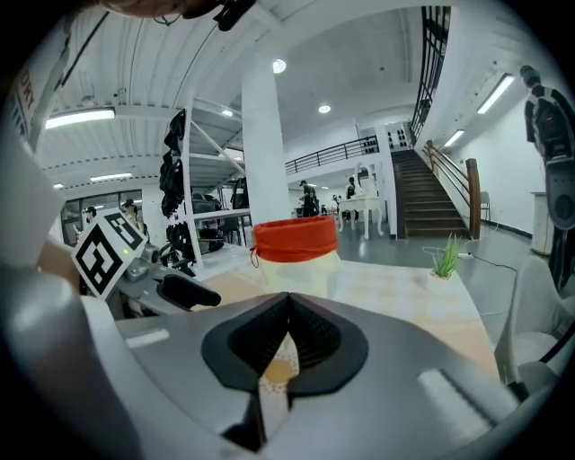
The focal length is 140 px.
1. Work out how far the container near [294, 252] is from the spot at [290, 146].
My estimate is 7.7 meters.
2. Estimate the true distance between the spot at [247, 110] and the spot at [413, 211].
~3.3 meters
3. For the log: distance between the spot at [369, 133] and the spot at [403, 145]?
Around 1.7 meters.
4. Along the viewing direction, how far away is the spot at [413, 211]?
I'd say 2.2 meters.
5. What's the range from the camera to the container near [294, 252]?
0.2 meters, roughly.
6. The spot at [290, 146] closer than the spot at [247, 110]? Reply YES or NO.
NO
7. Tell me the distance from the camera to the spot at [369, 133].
5.3 meters or so.
